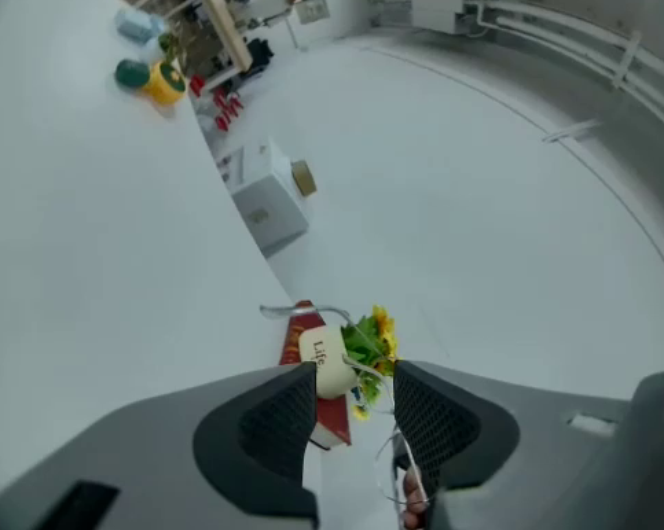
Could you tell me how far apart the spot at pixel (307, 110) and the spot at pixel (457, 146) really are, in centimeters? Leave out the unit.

120.1

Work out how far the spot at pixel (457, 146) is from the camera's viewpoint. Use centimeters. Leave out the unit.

78.1

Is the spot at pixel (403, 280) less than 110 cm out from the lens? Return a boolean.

true

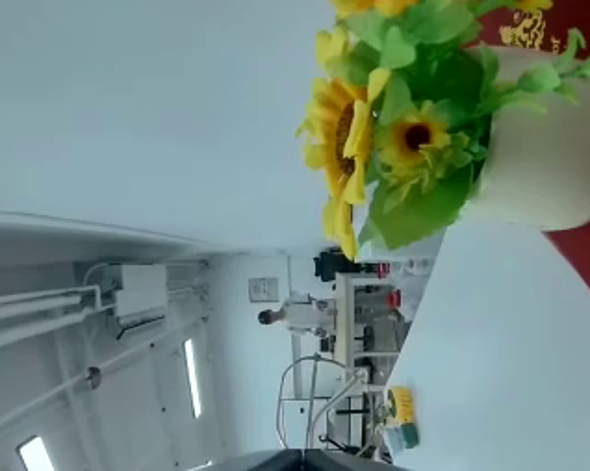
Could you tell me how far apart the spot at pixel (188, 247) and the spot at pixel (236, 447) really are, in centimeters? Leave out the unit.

438.7

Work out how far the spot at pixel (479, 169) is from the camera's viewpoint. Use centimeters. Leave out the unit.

12.4

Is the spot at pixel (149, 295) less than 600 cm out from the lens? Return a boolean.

true

